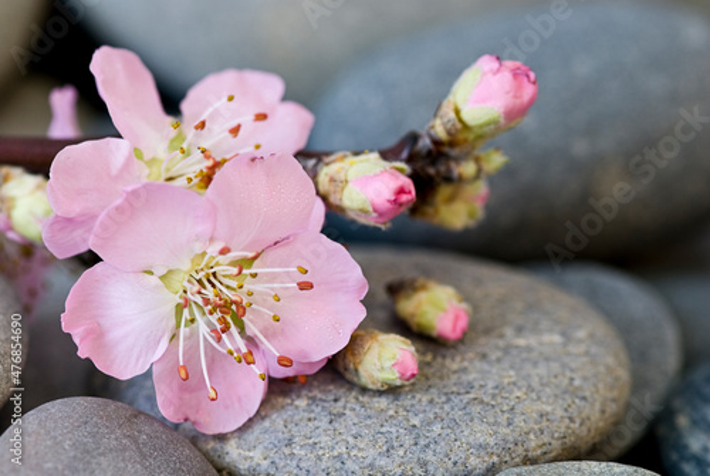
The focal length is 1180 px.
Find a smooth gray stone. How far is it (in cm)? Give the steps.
Location: (638, 340)
Edges: (605, 266), (648, 429)
Size in the image = sqrt((648 - 605)^2 + (429 - 266)^2) = 169 px
Actual size ≈ 2.6 cm
Depth = focal length * actual size / size in the image = 1180 * 2.6 / 169 = 18.2 cm
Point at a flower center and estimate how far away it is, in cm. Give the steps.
Location: (230, 307)
Edges: (208, 395), (254, 253)
Size in the image = sqrt((254 - 208)^2 + (395 - 253)^2) = 149 px
Actual size ≈ 1.7 cm
Depth = focal length * actual size / size in the image = 1180 * 1.7 / 149 = 13.5 cm
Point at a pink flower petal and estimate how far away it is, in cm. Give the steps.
Location: (243, 114)
Edges: (181, 104), (311, 127)
Size in the image = sqrt((311 - 181)^2 + (127 - 104)^2) = 132 px
Actual size ≈ 1.6 cm
Depth = focal length * actual size / size in the image = 1180 * 1.6 / 132 = 14.3 cm
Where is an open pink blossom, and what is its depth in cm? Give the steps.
Location: (216, 290)
Edges: (74, 338), (344, 250)
Size in the image = sqrt((344 - 74)^2 + (338 - 250)^2) = 284 px
Actual size ≈ 3.1 cm
Depth = focal length * actual size / size in the image = 1180 * 3.1 / 284 = 12.9 cm
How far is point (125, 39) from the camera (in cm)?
22.7
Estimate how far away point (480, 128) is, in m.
0.13
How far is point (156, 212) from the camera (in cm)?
12.4
